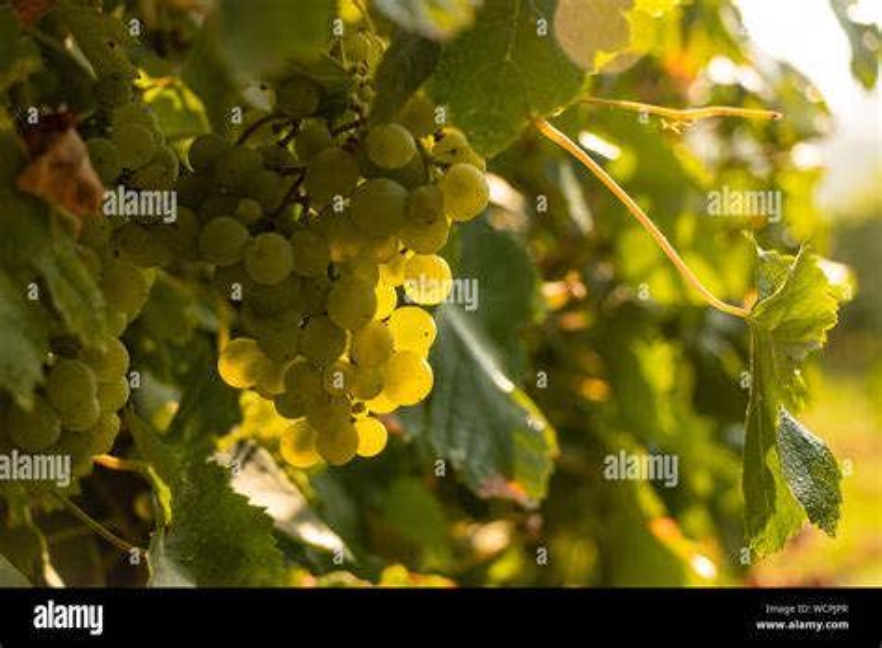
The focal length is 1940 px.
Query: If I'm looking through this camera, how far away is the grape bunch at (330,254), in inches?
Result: 23.9 inches
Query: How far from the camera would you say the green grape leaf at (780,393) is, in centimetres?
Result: 65.9 centimetres
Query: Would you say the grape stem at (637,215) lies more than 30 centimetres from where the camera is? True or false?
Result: true
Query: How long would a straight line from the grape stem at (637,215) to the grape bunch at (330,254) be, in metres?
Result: 0.107 metres
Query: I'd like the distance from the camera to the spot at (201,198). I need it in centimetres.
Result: 61.8 centimetres
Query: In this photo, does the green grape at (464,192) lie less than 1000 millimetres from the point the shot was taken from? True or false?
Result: true
